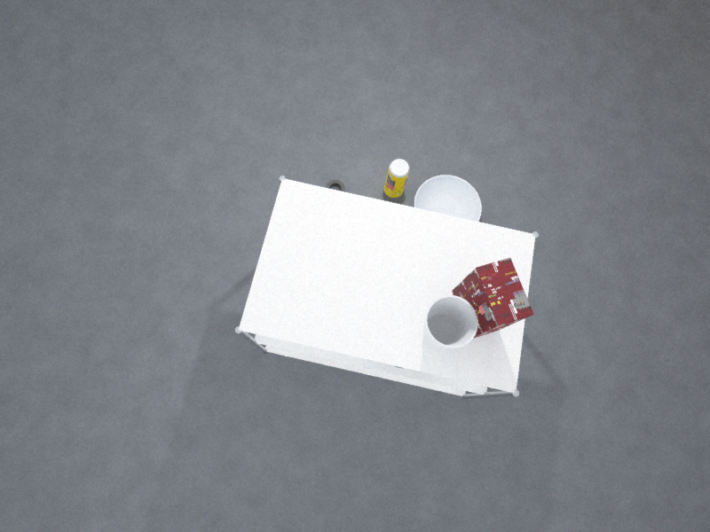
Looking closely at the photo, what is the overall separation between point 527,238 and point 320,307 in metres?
0.42

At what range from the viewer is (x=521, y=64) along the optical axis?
4.902 feet

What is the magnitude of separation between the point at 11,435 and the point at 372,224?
0.98 m

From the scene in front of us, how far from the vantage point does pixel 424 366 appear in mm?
880

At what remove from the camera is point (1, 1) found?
1473 mm

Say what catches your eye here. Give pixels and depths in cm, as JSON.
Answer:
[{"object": "bowl", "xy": [449, 198], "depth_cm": 135.4}, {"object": "can", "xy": [397, 177], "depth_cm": 123.2}, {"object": "box", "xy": [494, 296], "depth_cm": 75.2}, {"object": "cup", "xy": [450, 322], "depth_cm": 90.0}]

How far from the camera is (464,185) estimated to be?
4.343ft

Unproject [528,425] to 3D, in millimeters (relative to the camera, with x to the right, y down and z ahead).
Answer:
(425, 390, 1203)

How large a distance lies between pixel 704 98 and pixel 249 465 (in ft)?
5.46

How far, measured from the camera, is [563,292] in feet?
4.27

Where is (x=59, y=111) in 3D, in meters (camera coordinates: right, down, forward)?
(-0.833, -0.436, 1.381)

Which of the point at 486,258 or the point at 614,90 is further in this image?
the point at 614,90

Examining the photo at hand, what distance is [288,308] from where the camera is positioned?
2.945 feet

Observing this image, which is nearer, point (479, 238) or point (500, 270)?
point (500, 270)

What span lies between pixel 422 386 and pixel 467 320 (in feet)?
1.37

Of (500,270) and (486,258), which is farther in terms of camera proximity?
(486,258)

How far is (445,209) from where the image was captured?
134.6 centimetres

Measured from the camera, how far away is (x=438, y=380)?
1045 mm
